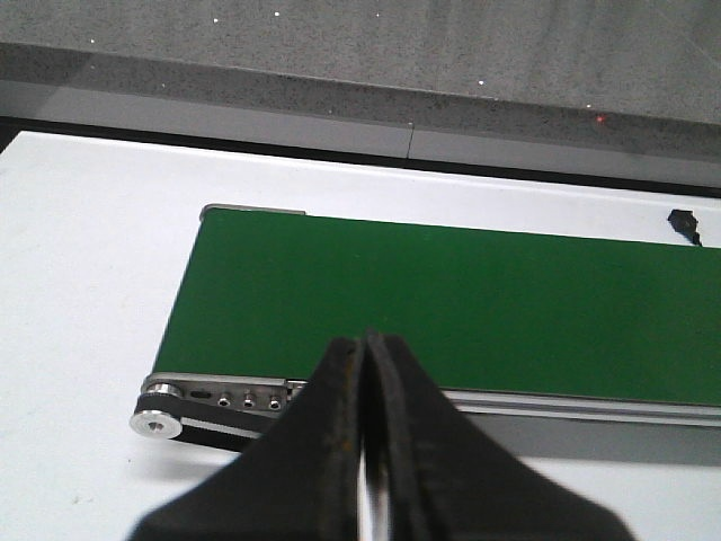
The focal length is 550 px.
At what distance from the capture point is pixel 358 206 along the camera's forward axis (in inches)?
22.00

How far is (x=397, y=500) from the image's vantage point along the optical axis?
2.70 inches

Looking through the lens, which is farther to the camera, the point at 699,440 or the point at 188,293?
the point at 699,440

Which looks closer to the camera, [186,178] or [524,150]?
[186,178]

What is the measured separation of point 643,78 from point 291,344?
528mm

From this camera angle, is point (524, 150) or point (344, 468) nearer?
point (344, 468)

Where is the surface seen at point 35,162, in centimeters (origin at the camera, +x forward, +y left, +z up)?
(55.3, 32.4, 8.2)

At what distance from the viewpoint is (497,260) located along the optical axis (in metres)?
0.42

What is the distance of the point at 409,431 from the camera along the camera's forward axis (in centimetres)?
7.9

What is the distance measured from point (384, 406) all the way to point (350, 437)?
0.01 m

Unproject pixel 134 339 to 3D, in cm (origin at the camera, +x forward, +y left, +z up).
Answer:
(41.1, 16.8, -7.0)

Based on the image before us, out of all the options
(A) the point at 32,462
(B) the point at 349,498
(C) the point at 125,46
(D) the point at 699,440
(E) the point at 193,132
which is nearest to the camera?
(B) the point at 349,498

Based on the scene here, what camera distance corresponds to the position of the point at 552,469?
1.219 ft

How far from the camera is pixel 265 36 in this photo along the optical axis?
603 mm

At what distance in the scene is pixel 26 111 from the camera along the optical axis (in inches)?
23.12

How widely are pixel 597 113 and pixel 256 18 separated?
38.8 cm

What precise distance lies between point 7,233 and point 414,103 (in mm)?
389

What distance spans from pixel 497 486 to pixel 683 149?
0.63m

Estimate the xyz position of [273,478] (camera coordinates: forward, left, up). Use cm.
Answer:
(6.6, 1.1, -2.8)

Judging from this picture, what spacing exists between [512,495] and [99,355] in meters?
0.40

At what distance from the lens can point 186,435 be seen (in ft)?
1.04

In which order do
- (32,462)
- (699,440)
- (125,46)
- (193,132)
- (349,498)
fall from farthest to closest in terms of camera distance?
(193,132) > (125,46) > (699,440) > (32,462) > (349,498)

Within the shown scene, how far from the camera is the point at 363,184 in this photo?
0.59 metres
